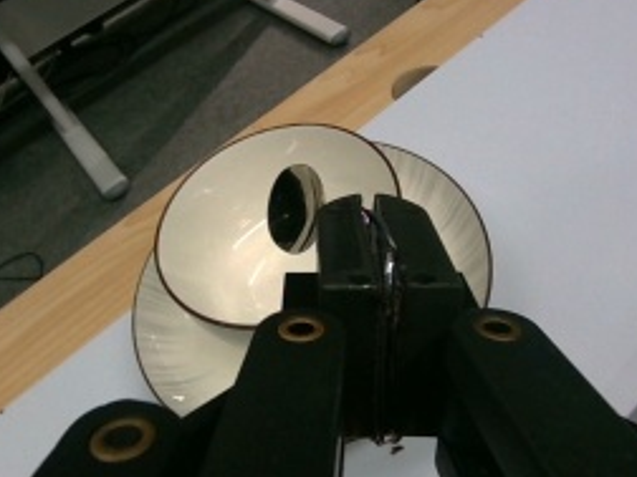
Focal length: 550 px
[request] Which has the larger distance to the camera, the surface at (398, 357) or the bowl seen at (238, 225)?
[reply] the bowl seen at (238, 225)
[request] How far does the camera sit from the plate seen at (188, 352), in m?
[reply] 0.278 m
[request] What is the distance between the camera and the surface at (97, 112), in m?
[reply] 1.683 m
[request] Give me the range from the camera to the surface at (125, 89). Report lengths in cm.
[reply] 171.6 cm
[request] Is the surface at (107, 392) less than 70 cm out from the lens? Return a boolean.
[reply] true
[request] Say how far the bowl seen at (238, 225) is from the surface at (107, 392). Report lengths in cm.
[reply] 11.5 cm
